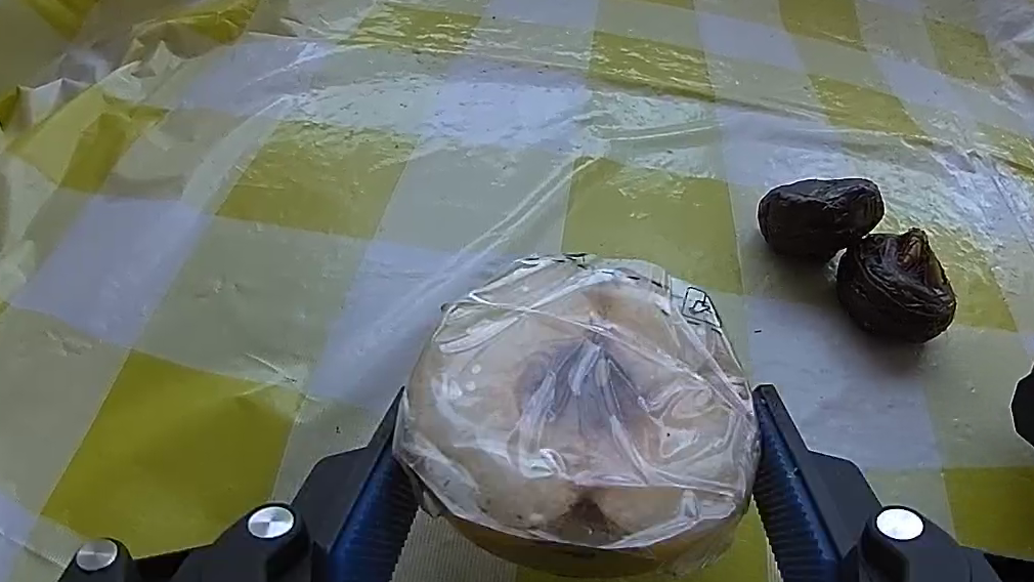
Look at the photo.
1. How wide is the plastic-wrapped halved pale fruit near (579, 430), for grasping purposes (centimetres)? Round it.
6 cm
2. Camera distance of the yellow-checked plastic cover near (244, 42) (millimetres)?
256 mm
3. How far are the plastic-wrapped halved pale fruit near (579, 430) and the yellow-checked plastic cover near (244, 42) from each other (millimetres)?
260 mm
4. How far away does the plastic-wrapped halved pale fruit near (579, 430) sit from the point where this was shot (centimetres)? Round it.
10 cm
